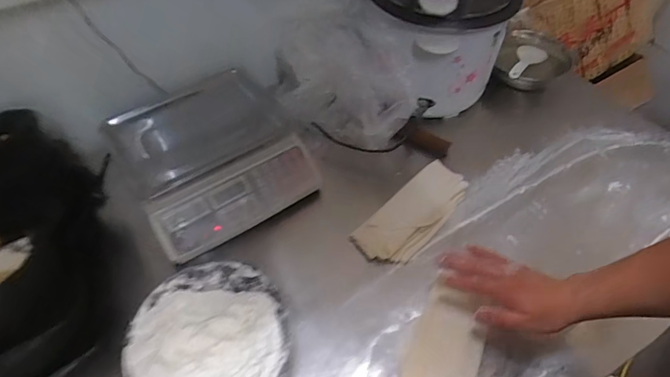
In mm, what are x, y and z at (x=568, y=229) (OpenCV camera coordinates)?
(391, 69, 696)

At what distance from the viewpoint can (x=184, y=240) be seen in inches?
24.85

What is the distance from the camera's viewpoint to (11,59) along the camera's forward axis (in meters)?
0.616

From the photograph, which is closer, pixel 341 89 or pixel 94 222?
pixel 94 222

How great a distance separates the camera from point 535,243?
0.676 m

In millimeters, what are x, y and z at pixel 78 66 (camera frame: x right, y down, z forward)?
(-407, -193, 657)

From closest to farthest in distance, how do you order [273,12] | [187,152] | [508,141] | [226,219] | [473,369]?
[473,369], [226,219], [187,152], [273,12], [508,141]

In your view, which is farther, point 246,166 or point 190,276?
point 246,166

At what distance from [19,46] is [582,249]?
908 mm

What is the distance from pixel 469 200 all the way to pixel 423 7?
32.8 centimetres

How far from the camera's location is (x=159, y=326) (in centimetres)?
50.7

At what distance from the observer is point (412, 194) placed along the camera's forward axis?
70.4 cm

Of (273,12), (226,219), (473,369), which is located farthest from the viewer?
(273,12)

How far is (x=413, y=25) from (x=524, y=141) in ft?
1.528

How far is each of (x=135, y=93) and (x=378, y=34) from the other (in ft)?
1.429

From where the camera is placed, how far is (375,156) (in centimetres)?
77.4

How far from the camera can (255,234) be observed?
0.674 meters

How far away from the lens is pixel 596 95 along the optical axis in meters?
1.179

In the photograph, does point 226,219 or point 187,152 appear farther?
point 187,152

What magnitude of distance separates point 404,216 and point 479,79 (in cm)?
33.7

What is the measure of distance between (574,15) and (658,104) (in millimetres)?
416

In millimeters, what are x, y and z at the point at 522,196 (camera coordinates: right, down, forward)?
(334, 15, 739)

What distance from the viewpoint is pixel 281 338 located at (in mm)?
521
